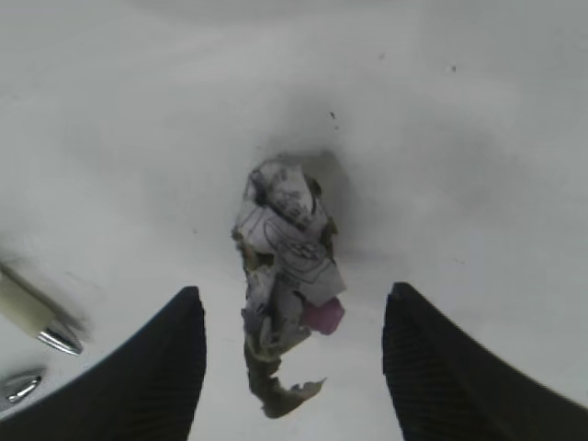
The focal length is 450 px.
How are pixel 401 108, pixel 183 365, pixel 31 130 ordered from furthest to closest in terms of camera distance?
1. pixel 31 130
2. pixel 401 108
3. pixel 183 365

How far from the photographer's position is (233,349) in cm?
17.1

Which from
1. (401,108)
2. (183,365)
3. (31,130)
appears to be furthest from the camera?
(31,130)

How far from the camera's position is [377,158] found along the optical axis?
133 mm

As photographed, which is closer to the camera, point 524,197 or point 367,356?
point 524,197

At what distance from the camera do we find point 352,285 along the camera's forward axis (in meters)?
0.151

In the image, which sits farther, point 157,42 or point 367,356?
point 367,356

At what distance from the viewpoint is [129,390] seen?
0.072 meters

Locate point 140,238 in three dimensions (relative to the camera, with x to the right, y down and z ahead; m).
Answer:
(-0.055, 0.012, 0.159)

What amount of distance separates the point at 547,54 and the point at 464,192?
0.041m

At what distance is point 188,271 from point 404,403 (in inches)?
3.49

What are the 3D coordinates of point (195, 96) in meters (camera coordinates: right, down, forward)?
(-0.030, -0.032, 0.136)

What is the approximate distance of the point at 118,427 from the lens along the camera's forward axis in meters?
0.063

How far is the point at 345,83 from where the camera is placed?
126mm

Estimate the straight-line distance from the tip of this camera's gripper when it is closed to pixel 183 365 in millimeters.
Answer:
35

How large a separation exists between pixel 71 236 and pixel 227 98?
3.16 inches

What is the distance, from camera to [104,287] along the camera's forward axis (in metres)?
0.170

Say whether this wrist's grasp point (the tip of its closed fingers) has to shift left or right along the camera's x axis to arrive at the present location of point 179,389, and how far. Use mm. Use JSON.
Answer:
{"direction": "left", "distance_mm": 23}

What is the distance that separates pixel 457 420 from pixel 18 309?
0.530 feet

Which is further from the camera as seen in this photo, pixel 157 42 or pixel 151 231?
pixel 151 231

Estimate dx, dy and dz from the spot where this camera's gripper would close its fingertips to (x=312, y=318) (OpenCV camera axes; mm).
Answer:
(6, 8, 11)

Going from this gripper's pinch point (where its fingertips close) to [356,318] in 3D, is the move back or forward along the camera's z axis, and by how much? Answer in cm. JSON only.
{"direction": "forward", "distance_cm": 3.5}

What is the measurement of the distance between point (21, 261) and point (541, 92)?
18.1 cm

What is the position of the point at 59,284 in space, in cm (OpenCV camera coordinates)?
(-9.1, 3.1, 17.4)

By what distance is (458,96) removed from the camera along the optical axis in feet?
0.402

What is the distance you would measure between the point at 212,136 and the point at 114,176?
0.127 feet

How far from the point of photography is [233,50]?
128mm
